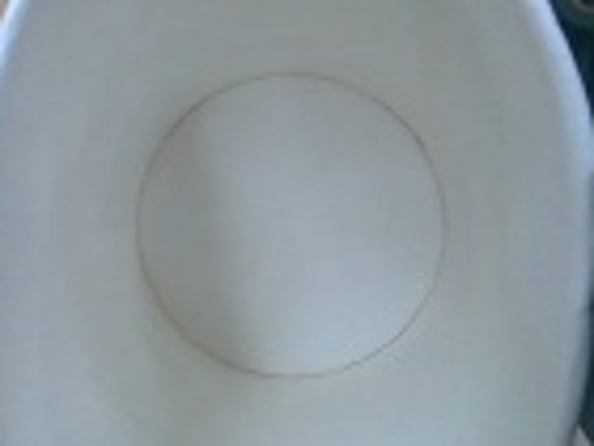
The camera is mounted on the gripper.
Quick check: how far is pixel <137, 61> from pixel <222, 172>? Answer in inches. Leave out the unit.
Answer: 1.0
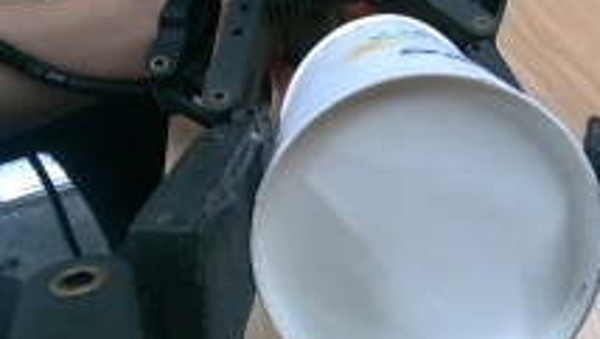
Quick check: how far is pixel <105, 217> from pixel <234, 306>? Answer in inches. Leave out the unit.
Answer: 18.8
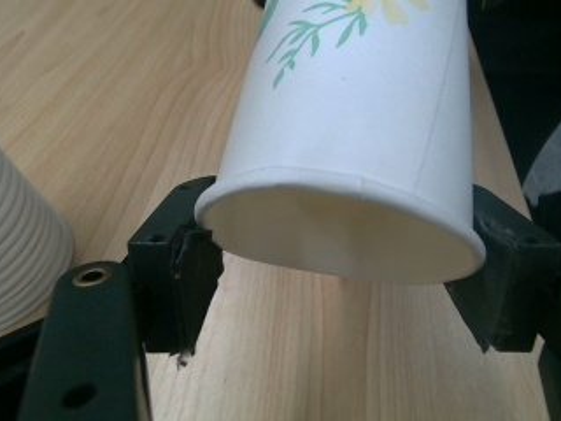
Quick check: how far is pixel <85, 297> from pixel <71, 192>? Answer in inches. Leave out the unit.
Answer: 7.1
